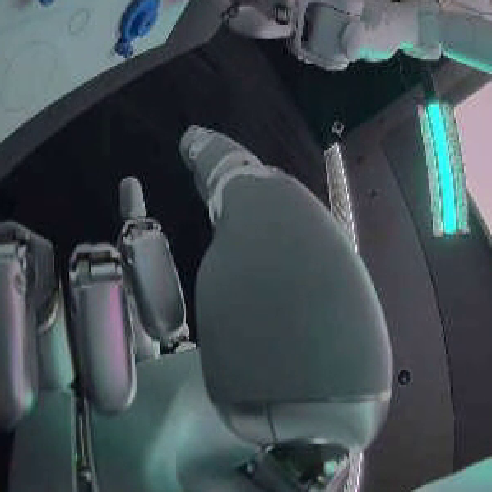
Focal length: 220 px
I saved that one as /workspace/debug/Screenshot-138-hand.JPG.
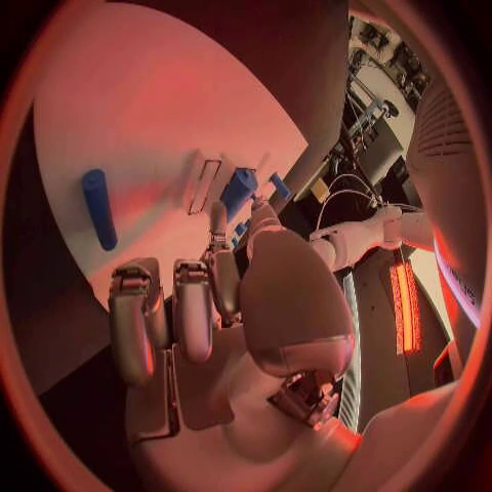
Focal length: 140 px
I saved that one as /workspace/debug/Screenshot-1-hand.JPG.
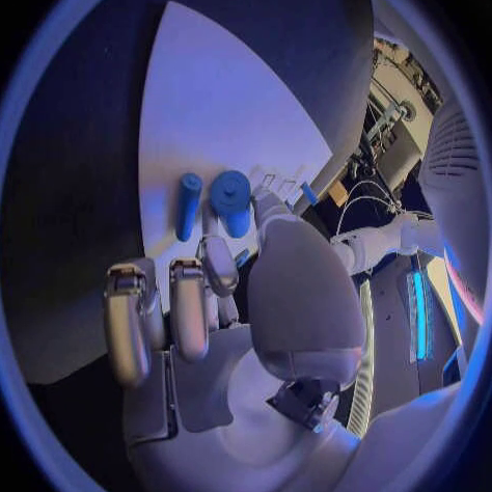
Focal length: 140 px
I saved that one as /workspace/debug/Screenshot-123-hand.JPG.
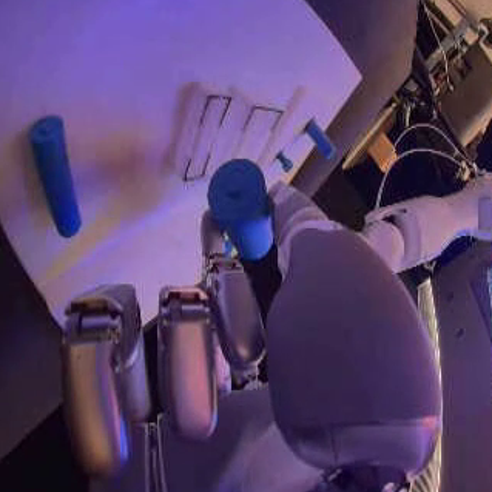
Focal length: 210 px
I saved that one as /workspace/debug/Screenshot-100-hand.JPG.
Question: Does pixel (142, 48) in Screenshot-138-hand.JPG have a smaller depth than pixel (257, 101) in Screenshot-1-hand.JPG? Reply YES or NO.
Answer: NO

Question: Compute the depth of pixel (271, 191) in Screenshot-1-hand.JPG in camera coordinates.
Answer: 32 cm

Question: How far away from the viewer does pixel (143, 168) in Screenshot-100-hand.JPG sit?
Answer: 12 cm

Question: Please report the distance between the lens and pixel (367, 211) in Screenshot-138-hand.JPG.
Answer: 214 cm

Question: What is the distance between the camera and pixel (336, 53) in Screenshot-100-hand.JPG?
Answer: 17 cm

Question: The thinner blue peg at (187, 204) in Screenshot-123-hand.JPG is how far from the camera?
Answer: 9 cm

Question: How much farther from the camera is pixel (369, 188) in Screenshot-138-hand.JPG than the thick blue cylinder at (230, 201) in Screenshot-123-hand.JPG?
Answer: 210 cm

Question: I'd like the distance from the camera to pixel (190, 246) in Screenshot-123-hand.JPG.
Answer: 16 cm

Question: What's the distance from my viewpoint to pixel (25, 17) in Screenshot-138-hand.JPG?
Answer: 7 cm

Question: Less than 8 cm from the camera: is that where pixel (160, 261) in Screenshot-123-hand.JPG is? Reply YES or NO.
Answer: NO

